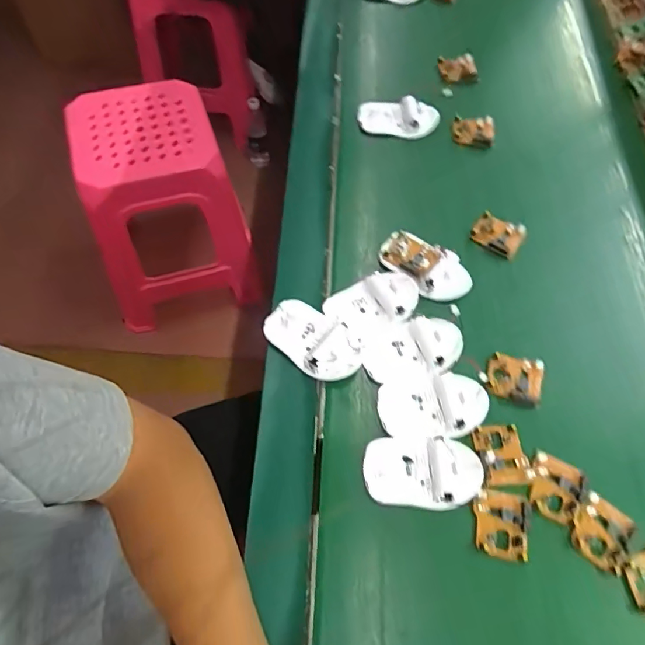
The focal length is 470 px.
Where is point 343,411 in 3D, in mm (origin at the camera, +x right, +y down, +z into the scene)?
(20, 85, 441)

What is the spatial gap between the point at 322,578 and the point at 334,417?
0.137 meters

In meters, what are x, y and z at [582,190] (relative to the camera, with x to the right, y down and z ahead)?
(0.320, -0.162, 0.588)

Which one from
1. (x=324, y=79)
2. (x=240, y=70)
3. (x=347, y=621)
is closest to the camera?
(x=347, y=621)

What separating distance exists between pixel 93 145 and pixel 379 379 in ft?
2.820

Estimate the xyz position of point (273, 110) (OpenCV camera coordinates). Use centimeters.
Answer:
(-16.4, -70.4, 158.1)

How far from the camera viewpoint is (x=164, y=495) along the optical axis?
1.124ft

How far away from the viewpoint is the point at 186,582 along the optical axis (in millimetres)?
317

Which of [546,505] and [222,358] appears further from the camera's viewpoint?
[222,358]

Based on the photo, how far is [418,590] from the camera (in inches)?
15.20

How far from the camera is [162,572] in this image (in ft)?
1.046

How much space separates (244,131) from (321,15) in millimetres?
889

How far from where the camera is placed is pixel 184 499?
0.345 m

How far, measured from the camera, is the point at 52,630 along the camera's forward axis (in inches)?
15.32

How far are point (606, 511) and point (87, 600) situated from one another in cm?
46.5

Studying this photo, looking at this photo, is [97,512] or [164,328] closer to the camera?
[97,512]

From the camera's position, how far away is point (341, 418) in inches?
17.35

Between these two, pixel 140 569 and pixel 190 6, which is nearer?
pixel 140 569

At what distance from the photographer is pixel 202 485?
0.356 m

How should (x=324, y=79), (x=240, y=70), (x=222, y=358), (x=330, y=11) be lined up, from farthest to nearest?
(x=240, y=70), (x=222, y=358), (x=330, y=11), (x=324, y=79)

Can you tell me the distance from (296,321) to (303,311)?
0.048 feet

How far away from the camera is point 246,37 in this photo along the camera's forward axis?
4.676ft

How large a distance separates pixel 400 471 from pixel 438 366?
0.344 ft
